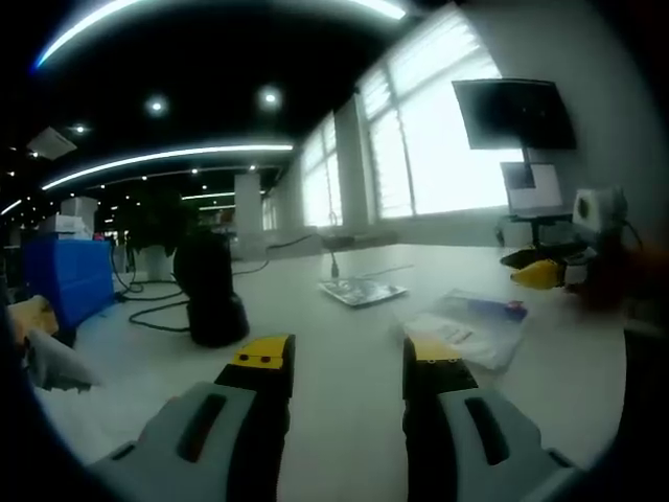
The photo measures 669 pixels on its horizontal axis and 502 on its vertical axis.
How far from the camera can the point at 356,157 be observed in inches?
99.01

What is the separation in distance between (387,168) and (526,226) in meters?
1.668

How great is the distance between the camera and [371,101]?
217.4cm

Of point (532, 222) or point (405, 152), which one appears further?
point (405, 152)

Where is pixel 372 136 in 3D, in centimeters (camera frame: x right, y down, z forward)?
(34.5, -135.9, 229.7)

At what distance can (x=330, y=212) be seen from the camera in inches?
138.05

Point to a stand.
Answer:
[209, 291]

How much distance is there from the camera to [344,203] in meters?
2.973

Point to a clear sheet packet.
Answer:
(470, 326)

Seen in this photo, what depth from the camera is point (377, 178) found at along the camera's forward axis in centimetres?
236.7

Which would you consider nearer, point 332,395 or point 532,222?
point 332,395

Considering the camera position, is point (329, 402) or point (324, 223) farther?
point (324, 223)

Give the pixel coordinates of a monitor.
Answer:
(512, 115)

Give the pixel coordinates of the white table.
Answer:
(335, 324)

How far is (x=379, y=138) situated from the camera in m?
2.195

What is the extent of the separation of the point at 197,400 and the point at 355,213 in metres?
2.727

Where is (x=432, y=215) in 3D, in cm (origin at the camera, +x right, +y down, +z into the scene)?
(75.7, -32.3, 175.8)

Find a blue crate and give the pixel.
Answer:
(68, 277)

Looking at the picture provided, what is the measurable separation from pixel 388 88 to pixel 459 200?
1482 millimetres

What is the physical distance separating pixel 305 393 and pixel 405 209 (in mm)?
2056

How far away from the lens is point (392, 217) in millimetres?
2246

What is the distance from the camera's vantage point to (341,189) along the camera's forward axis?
3001mm
